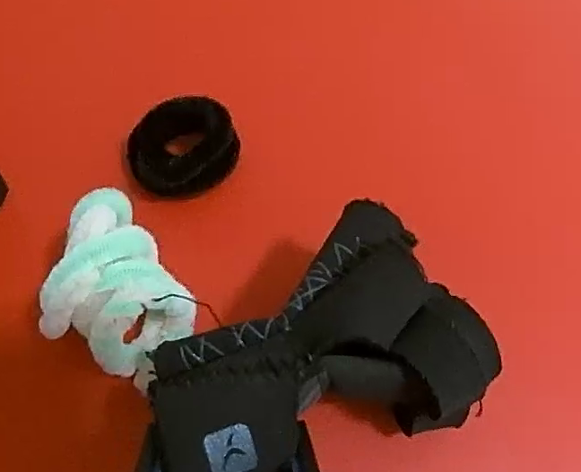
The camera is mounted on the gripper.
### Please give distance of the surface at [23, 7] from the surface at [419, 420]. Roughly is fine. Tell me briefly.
0.25 m

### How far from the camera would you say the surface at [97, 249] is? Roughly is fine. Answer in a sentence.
I'd say 0.13 m.

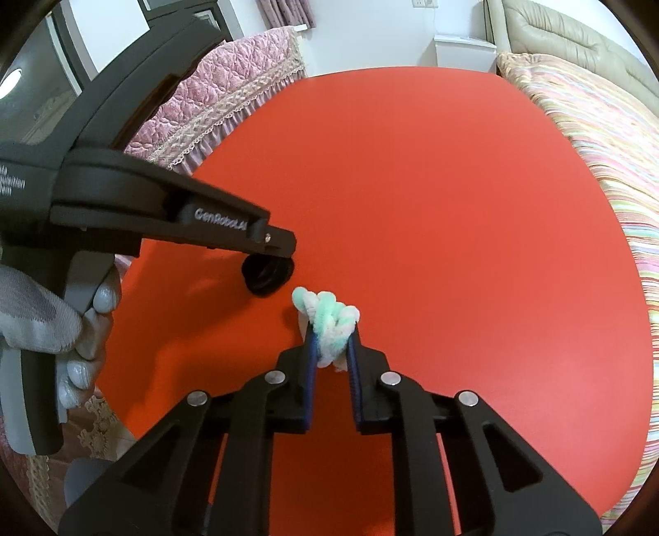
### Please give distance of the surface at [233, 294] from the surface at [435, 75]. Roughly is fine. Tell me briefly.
0.53 m

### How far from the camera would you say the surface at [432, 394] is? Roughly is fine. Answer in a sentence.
I'd say 0.07 m.

